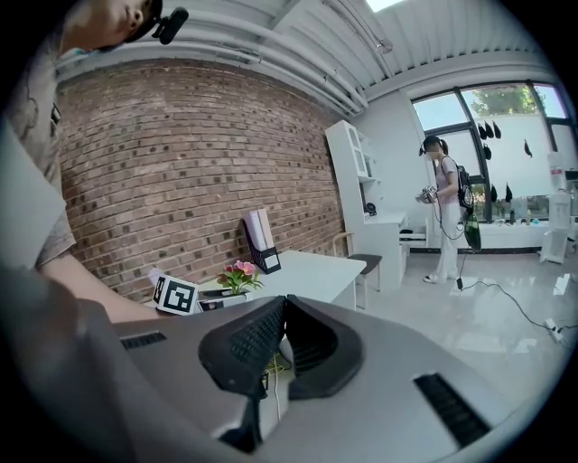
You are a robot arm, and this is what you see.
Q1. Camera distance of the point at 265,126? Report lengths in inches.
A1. 38.9 inches.

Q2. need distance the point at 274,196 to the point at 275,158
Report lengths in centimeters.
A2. 32.8 centimeters.

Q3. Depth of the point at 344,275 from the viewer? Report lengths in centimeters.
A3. 52.7 centimeters.

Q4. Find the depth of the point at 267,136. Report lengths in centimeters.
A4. 100.3 centimeters.

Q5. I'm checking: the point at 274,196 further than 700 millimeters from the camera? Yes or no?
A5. Yes.

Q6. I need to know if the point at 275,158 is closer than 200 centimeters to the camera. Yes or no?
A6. Yes.

